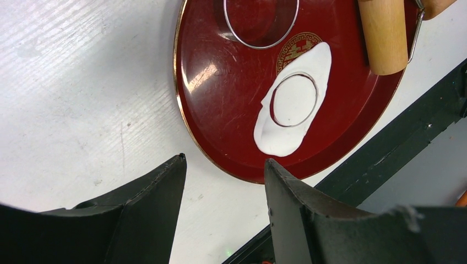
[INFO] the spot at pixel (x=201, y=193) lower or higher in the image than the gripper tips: Lower
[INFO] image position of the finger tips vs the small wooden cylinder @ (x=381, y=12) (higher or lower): Lower
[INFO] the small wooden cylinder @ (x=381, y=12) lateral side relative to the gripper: Right
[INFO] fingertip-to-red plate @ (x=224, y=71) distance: 12.4 cm
